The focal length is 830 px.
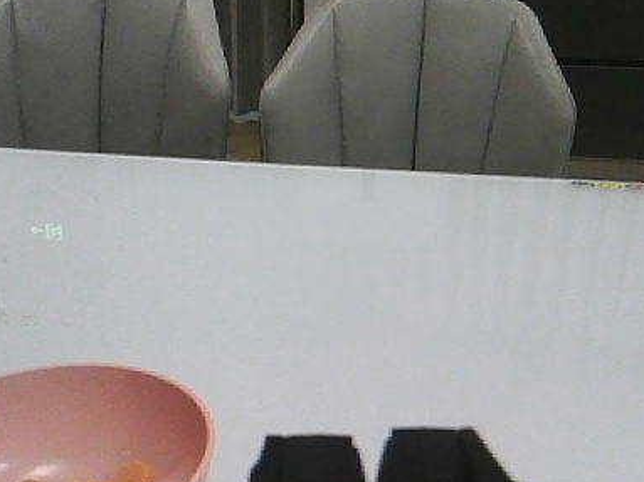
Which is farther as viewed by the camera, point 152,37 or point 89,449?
point 152,37

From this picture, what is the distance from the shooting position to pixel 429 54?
131.3 cm

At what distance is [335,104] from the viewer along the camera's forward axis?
1.299m

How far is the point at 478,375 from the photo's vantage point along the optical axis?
1.674 feet

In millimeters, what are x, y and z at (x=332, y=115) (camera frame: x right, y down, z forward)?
(16, -196, 1295)

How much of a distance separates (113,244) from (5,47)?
0.798 m

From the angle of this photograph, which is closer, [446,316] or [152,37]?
[446,316]

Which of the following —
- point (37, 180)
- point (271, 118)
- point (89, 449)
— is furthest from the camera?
point (271, 118)

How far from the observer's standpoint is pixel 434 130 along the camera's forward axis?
131.5cm

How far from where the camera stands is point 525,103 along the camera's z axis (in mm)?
1222

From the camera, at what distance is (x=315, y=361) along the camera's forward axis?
1.712ft

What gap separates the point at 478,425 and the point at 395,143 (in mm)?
913

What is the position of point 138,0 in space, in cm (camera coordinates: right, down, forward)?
(-29.6, -38.8, 137.2)

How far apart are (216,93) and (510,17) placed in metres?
0.463

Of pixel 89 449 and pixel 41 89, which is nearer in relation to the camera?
pixel 89 449

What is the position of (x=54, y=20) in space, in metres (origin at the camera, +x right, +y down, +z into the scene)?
(-0.432, -0.356, 1.378)

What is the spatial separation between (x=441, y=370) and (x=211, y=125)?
0.844m

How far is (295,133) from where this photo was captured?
1.257m

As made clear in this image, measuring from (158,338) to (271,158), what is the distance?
0.740 meters

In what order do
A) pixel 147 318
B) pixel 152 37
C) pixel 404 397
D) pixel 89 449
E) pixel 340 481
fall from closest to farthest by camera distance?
pixel 340 481 → pixel 89 449 → pixel 404 397 → pixel 147 318 → pixel 152 37

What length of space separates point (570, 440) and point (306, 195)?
435 millimetres

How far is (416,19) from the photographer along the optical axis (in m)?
1.320

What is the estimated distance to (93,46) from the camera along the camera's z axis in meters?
1.396
